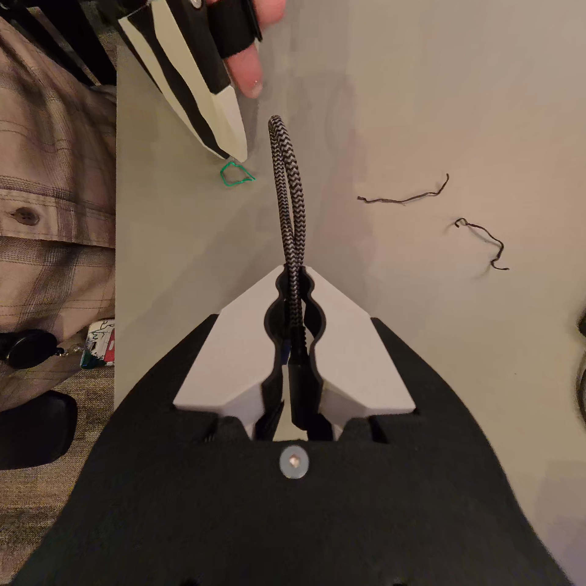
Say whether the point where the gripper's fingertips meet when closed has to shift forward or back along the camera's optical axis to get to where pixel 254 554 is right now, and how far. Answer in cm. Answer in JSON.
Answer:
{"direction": "back", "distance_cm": 11.4}

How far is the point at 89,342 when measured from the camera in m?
0.244

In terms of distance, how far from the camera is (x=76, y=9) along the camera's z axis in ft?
1.156

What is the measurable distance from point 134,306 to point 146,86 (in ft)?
0.665

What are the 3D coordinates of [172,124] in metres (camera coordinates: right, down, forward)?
(-0.109, -0.152, 0.222)

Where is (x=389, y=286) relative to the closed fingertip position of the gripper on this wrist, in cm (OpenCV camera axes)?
(7.8, 0.9, 4.8)

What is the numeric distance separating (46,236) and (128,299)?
0.068 meters

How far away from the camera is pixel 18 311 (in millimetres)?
182

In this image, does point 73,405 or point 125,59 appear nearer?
point 125,59

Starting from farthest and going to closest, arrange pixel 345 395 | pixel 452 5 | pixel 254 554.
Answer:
pixel 452 5, pixel 345 395, pixel 254 554

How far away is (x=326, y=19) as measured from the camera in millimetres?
220

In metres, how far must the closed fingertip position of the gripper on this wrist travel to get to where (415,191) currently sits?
0.134

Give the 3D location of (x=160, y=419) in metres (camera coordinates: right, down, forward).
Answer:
(-0.033, 0.031, 0.061)

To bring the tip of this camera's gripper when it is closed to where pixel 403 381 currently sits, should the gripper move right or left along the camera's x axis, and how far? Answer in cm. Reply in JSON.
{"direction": "right", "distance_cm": 3.1}

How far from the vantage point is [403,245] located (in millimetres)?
202

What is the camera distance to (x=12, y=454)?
247mm

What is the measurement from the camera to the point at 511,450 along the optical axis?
0.606 ft

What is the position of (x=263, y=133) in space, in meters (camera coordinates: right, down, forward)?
(-0.026, -0.140, 0.216)

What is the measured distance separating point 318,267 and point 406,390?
0.146m

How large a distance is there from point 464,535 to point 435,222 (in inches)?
8.18

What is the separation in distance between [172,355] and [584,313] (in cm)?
28.5

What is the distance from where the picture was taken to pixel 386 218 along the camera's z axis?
0.671 ft

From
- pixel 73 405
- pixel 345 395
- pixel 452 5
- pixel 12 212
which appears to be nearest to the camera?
pixel 345 395

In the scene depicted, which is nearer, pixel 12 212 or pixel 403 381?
pixel 403 381

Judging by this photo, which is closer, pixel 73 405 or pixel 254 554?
pixel 254 554

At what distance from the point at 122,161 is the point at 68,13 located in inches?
13.72

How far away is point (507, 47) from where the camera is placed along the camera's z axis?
20.8 cm
